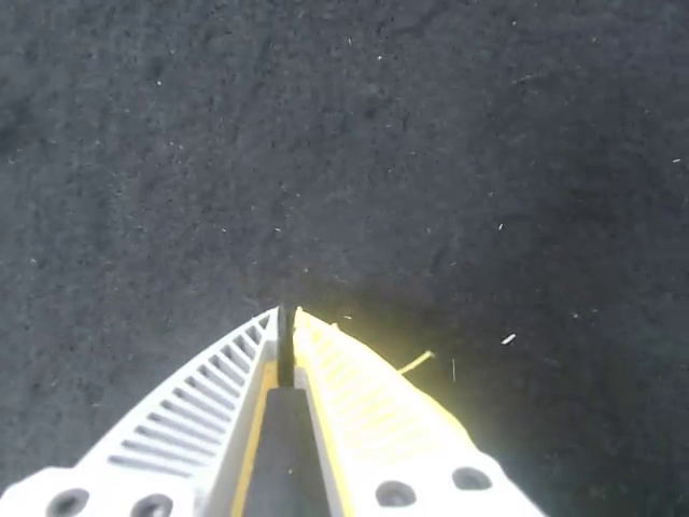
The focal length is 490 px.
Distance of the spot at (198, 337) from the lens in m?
0.139
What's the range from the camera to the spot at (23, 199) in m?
0.148
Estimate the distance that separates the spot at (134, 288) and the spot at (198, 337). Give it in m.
0.024
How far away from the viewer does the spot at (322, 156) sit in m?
0.148
